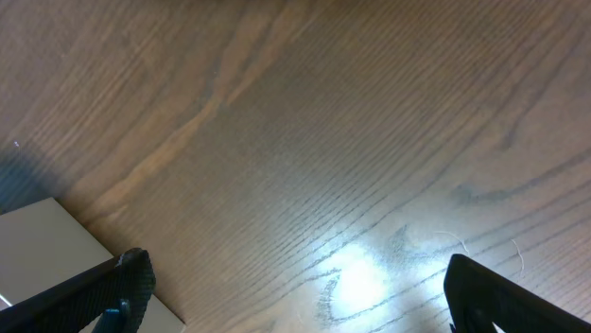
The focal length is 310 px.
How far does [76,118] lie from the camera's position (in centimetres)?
28.2

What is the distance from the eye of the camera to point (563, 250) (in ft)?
0.85

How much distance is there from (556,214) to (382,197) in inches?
5.61

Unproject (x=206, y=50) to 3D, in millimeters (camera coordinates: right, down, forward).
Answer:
(-75, -97, 255)

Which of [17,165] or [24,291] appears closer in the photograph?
[24,291]

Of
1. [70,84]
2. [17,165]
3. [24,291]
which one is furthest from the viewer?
[17,165]

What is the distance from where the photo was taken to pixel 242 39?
0.25 metres

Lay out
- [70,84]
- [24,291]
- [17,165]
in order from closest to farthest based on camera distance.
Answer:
[24,291] < [70,84] < [17,165]

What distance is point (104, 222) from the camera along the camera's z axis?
303mm

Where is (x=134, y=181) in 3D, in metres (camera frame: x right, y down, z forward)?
(-0.153, 0.014, 0.289)

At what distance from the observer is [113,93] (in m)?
0.27

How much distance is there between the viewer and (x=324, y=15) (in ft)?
0.79

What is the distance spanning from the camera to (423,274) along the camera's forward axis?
10.95 inches

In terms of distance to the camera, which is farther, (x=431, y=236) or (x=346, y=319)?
(x=346, y=319)

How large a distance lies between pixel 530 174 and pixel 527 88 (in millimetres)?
69

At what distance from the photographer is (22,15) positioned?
0.872 ft

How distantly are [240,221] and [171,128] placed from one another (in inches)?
4.15

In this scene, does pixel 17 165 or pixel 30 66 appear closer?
pixel 30 66

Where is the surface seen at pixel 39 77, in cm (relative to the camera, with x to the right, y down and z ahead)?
(-23.5, -8.2, 27.6)

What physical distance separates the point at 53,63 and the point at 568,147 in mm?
442

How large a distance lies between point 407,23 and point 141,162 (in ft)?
0.84

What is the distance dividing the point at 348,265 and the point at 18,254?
0.906 feet

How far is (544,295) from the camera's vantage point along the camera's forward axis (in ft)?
0.89
